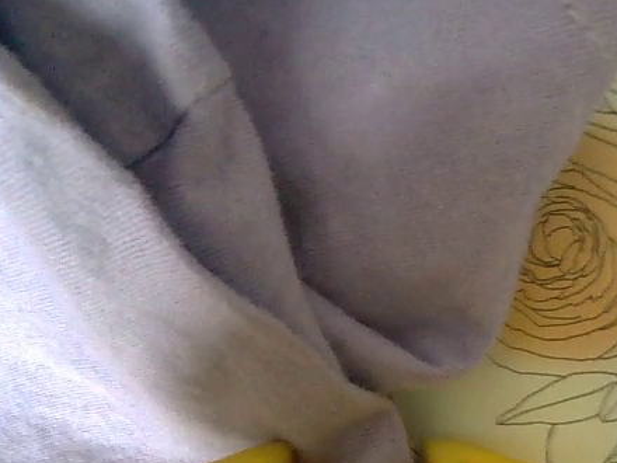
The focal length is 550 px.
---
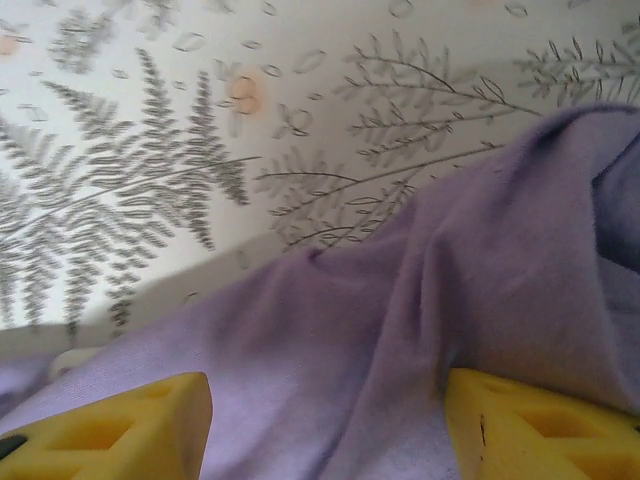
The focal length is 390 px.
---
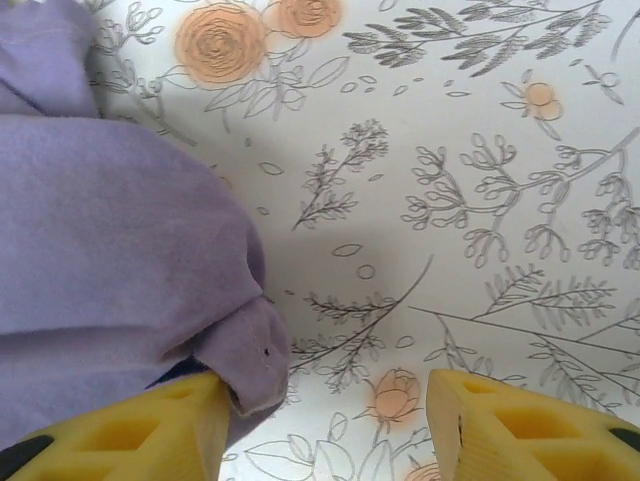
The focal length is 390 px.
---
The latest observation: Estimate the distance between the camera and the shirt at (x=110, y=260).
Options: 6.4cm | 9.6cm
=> 9.6cm
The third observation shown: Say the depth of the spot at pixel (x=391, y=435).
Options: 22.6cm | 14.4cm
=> 14.4cm
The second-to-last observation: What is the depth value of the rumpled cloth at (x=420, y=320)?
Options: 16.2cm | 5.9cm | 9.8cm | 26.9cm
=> 9.8cm
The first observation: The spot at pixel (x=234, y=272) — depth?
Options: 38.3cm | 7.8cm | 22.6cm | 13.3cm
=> 7.8cm
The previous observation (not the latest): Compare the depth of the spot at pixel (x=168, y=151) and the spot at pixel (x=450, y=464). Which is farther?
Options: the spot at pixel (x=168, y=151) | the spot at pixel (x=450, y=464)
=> the spot at pixel (x=168, y=151)
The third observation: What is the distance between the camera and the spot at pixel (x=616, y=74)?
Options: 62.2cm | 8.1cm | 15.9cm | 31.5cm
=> 15.9cm
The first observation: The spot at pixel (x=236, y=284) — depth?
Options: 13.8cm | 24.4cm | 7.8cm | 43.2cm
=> 7.8cm
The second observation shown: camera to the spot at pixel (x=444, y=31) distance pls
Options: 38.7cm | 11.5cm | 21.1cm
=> 11.5cm
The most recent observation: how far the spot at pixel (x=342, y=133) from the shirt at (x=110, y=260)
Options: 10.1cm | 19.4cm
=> 10.1cm
